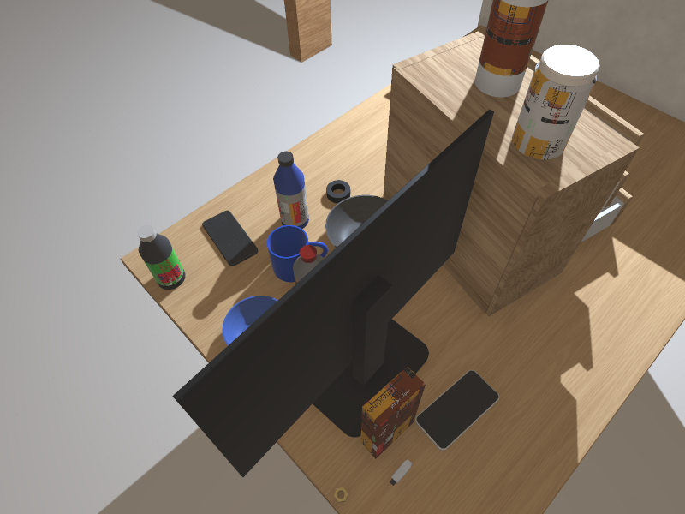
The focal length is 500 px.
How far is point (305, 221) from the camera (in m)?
1.091
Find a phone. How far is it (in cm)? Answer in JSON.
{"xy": [229, 238], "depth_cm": 107.9}
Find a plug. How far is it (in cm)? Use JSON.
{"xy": [401, 472], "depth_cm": 80.2}
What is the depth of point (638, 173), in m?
1.177
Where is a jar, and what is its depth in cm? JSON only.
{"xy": [555, 101], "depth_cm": 64.6}
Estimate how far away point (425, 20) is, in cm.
319.5
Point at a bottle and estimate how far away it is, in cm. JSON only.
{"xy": [160, 258], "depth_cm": 93.4}
